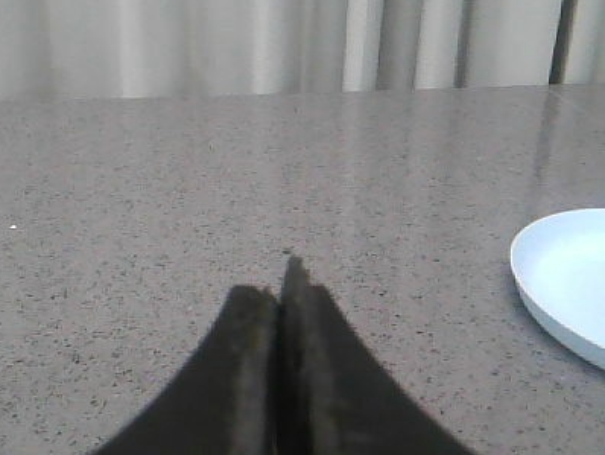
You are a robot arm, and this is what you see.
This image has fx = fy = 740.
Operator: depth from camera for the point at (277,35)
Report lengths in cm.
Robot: It's 77.2 cm away.
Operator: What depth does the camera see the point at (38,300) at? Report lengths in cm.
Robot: 43.6 cm or so.
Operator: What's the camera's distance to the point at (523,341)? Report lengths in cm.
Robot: The point at (523,341) sits about 41.7 cm away.
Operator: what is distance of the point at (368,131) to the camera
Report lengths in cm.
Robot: Around 70.4 cm.
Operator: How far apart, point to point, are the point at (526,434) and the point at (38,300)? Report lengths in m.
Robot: About 0.273 m, straight-line.
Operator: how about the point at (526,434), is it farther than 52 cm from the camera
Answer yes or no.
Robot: no
